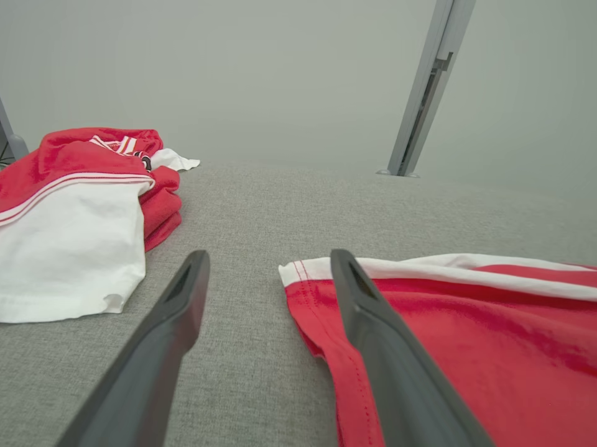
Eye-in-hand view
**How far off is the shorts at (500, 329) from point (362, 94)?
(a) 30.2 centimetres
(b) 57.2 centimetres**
(b) 57.2 centimetres

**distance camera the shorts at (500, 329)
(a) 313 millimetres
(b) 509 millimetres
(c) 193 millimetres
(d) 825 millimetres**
(c) 193 millimetres

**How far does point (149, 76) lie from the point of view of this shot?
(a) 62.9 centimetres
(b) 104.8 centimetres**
(a) 62.9 centimetres

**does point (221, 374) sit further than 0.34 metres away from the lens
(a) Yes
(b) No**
(b) No

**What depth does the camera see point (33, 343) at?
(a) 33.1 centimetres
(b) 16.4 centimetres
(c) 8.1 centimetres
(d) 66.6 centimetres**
(b) 16.4 centimetres

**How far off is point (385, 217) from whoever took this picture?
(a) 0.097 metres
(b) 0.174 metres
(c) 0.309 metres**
(c) 0.309 metres

